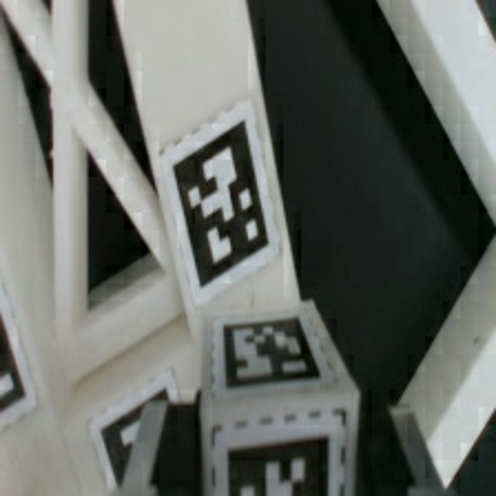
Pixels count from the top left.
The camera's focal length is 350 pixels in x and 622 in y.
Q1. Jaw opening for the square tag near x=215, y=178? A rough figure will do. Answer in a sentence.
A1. To fit around the square tag near x=215, y=178, the fingers should spread 1 in.

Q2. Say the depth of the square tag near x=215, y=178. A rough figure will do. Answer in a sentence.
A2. Measured from the camera, the square tag near x=215, y=178 is 4 in away.

